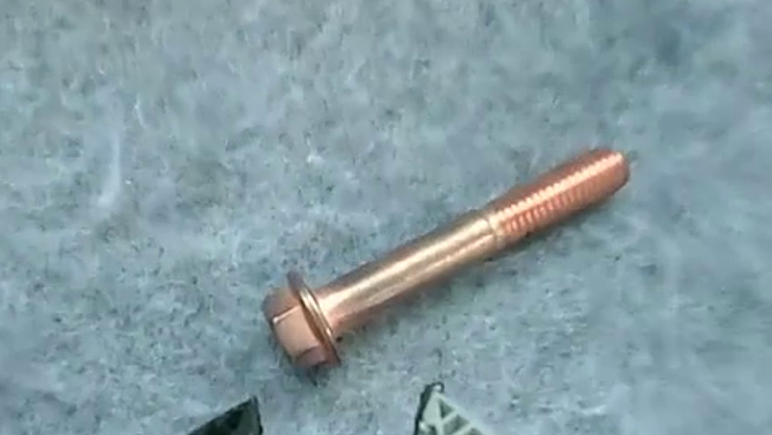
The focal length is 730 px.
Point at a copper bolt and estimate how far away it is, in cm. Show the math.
Position in the image: (433, 257)
Edges: (276, 340), (590, 151)
Apparent size = √((590 − 276)² + (340 − 151)²) = 366 px
Real size ≈ 7.1 cm
Depth = focal length × real size ÷ apparent size = 730 × 7.1 ÷ 366 = 14.2 cm
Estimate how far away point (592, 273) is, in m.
0.146
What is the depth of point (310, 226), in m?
0.146
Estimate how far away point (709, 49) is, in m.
0.143
